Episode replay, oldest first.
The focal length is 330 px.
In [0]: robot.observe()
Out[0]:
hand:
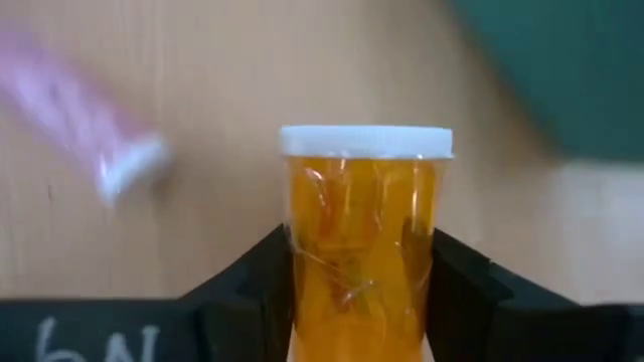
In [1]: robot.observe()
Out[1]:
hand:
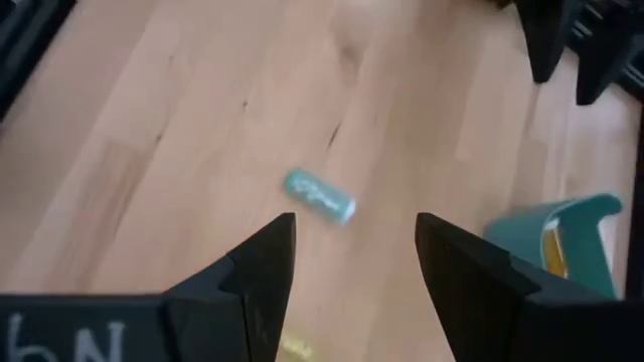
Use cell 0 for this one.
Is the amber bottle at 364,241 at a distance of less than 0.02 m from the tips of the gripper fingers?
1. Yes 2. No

2

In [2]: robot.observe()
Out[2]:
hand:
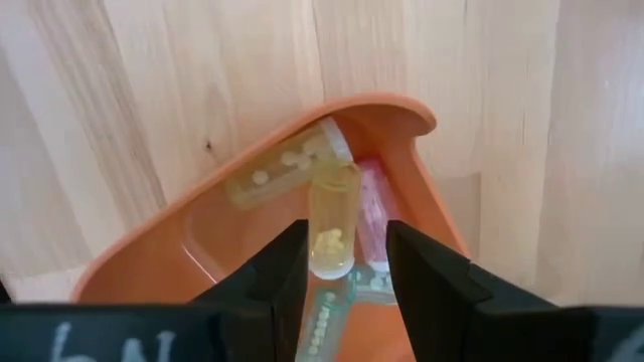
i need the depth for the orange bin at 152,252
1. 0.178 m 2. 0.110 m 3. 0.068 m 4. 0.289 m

1

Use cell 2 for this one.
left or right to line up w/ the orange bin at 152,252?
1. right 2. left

2

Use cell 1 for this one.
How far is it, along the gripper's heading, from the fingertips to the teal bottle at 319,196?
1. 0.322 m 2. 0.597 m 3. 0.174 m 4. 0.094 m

3

